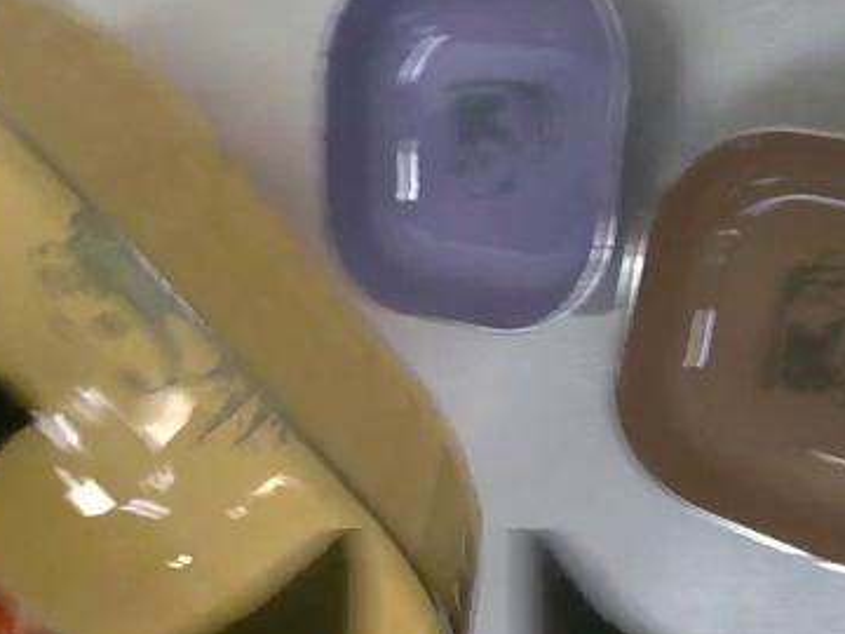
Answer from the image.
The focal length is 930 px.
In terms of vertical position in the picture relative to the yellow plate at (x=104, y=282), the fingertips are further down.
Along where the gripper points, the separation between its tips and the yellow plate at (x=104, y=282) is 0.047 m.
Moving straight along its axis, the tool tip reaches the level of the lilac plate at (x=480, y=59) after 0.291 m.
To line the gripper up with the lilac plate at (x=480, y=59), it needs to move 0.005 m right.
